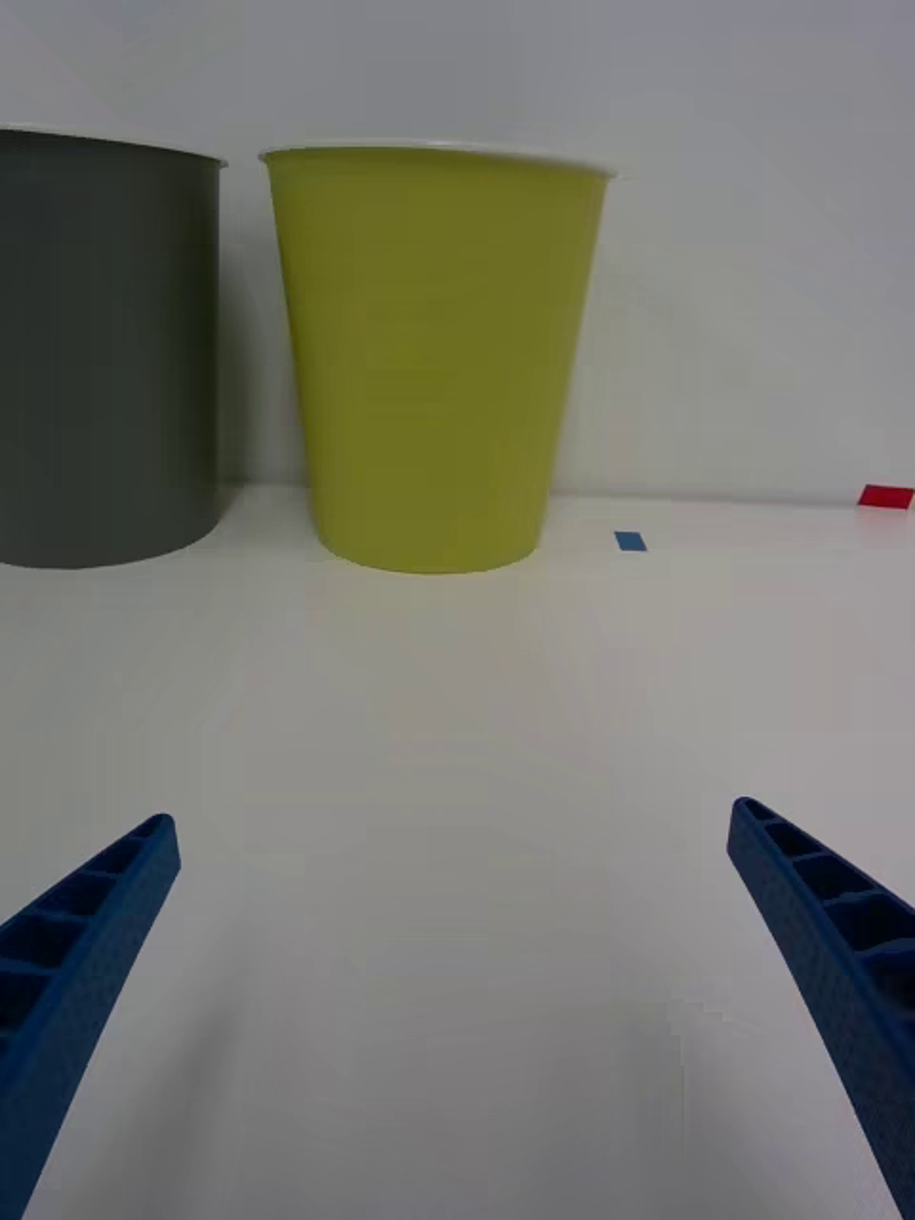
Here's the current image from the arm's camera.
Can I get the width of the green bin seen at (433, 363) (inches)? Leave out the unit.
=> 6.6
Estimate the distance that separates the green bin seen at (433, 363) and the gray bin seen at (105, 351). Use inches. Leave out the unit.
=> 7.0
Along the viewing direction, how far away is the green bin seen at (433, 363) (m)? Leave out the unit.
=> 0.405
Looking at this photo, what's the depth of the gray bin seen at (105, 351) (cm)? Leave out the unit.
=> 40.2
